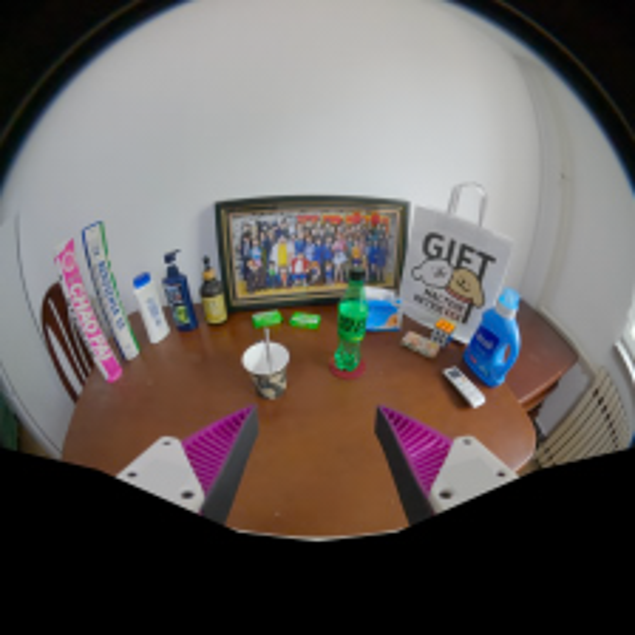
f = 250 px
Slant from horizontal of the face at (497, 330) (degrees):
86
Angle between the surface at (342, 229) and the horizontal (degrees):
77
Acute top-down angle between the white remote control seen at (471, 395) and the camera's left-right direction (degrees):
73
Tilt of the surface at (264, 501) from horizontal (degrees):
0
